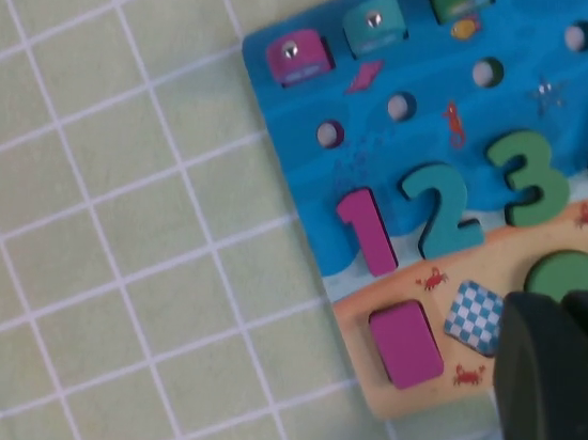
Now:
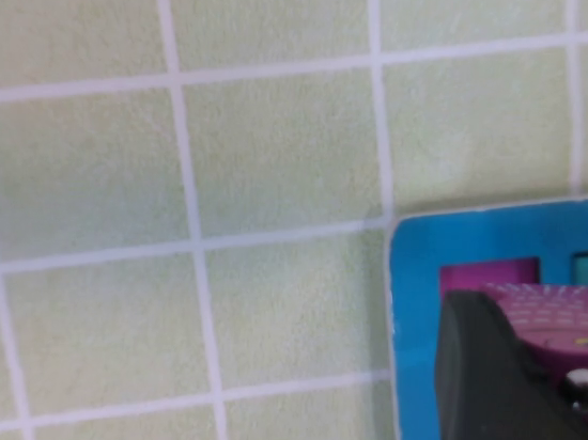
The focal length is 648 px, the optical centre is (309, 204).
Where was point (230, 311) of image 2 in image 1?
[178, 120]
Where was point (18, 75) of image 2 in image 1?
[46, 25]
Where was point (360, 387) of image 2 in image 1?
[260, 145]
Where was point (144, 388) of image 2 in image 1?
[147, 174]
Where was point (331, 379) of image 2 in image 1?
[243, 145]
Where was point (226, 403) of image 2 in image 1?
[191, 172]
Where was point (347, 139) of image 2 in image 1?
[212, 8]
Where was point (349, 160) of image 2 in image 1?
[216, 19]
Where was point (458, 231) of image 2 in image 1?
[279, 37]
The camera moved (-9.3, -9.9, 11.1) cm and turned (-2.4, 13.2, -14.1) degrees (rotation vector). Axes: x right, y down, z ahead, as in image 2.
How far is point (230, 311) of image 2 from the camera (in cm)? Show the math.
In image 1: (178, 120)
Lens distortion: small
With the camera's turn undone = (178, 120) rotated by (2.4, -13.2, 14.1) degrees = (43, 34)
Disparity in y = 34 − 311 = -277 px
Pixels from centre = 34 − 204 = -170 px
Depth = (focal length × move down − pixels from centre × move ahead) / disparity = (648 × (-9.9) − (-170) × 11.1) / (-277) = (-6415.2 − (-1887)) / (-277) = -4528.2 / (-277) = 16.3 cm
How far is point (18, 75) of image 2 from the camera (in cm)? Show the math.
In image 1: (46, 25)
Lens distortion: small
With the camera's turn undone = (46, 25) rotated by (2.4, -13.2, 14.1) degrees = (-88, -116)
Disparity in y = -116 − 75 = -191 px
Pixels from centre = -116 − 204 = -320 px
Depth = (focal length × move down − pixels from centre × move ahead) / disparity = (648 × (-9.9) − (-320) × 11.1) / (-191) = (-6415.2 − (-3552)) / (-191) = -2863.2 / (-191) = 15.0 cm
